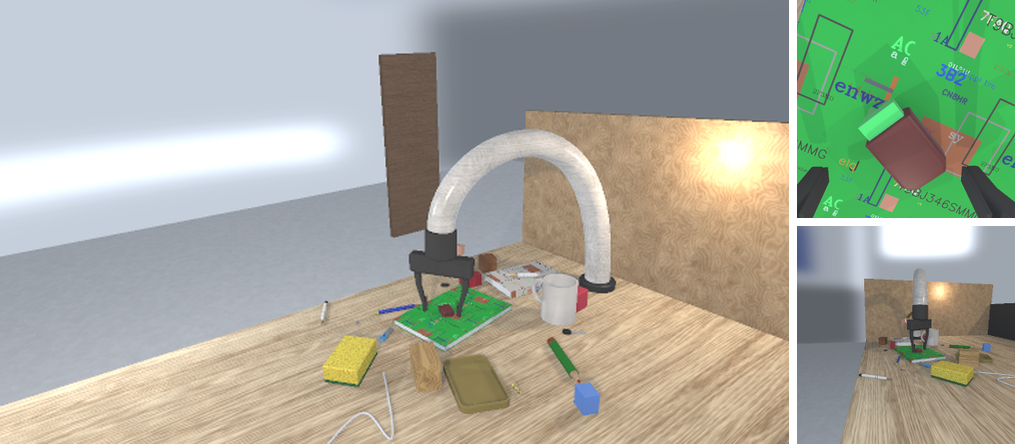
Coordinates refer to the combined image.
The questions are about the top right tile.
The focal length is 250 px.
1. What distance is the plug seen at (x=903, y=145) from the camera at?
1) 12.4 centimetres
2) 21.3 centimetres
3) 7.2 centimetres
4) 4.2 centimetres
1
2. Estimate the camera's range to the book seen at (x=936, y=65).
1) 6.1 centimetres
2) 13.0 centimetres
2
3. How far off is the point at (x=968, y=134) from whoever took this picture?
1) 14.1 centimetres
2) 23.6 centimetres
1
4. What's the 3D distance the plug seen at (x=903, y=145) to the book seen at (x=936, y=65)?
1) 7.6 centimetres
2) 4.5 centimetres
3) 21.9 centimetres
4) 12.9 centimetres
2
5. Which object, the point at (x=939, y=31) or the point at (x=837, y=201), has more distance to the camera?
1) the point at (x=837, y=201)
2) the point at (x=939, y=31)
1
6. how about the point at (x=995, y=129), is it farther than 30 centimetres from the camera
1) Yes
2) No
2
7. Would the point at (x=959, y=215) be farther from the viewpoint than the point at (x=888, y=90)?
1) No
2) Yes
2
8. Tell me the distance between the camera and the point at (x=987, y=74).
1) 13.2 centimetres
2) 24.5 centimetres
1
